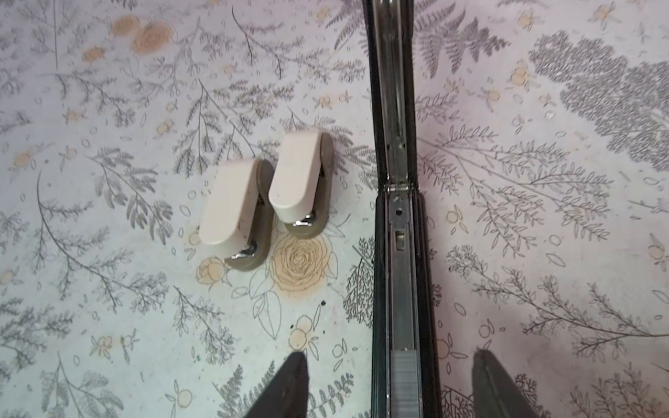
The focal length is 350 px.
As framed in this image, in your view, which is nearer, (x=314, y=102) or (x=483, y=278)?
(x=483, y=278)

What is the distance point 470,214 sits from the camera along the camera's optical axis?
0.711 ft

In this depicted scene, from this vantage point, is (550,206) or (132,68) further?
(132,68)

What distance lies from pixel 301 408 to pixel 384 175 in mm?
130

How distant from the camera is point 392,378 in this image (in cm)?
17.0

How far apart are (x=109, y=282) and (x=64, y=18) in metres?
0.293

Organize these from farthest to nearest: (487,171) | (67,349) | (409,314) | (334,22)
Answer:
(334,22), (67,349), (487,171), (409,314)

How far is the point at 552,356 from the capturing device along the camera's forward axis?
17.9cm

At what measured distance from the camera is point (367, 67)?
0.280 meters

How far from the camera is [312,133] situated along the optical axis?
230 millimetres

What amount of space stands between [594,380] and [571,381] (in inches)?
0.45

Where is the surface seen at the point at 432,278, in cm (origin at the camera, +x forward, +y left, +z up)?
(20.9, -5.9, -3.8)

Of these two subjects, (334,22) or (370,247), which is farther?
(334,22)

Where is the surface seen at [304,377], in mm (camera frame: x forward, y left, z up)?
(102, 7, -42)

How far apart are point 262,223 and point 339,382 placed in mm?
100

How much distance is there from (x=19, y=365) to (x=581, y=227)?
0.348 meters

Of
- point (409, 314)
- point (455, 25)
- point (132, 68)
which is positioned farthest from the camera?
point (132, 68)

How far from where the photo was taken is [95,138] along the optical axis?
12.43 inches

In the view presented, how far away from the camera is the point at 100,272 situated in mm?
266

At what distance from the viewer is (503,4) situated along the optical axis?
10.72 inches

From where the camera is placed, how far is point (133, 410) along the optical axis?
227 mm

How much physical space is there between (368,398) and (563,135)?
0.198 m

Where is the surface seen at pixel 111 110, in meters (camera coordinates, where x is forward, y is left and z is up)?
(0.324, 0.183, 0.080)
